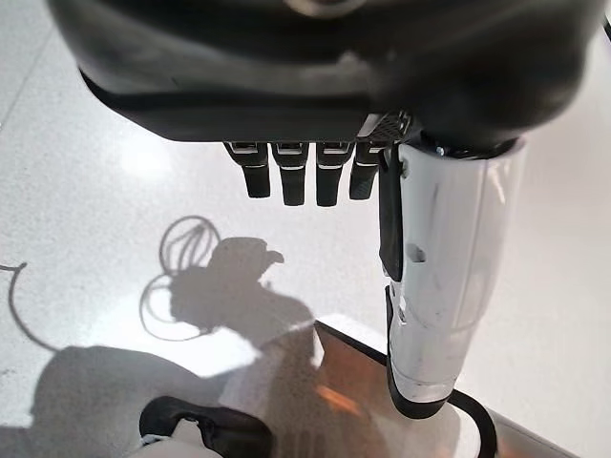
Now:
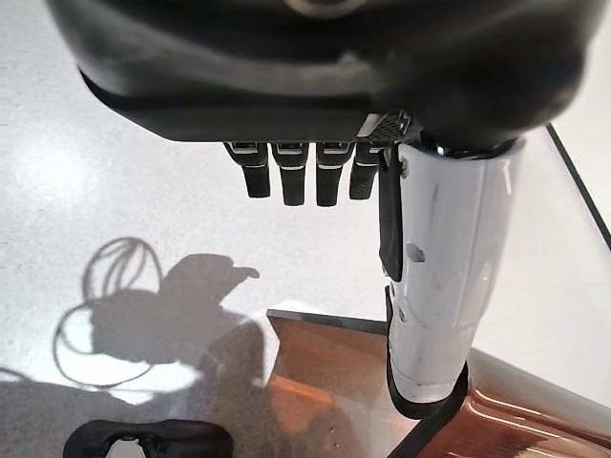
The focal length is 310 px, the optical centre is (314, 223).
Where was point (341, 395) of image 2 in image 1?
[377, 412]
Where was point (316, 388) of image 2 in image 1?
[354, 402]
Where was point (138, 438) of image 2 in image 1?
[198, 420]
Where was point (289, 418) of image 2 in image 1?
[326, 425]
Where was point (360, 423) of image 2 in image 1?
[394, 442]
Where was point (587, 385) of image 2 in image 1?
out of view
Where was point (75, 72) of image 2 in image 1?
hidden
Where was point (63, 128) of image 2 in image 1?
hidden
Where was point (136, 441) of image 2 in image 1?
[196, 423]
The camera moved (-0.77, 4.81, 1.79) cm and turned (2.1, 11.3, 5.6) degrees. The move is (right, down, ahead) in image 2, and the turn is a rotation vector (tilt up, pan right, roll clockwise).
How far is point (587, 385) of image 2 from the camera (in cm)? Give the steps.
Same point in image 1: out of view, so can't triangulate
Depth ~ 81.2 cm
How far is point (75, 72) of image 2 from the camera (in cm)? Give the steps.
Same point in image 1: hidden, so can't triangulate
Depth ~ 47.6 cm
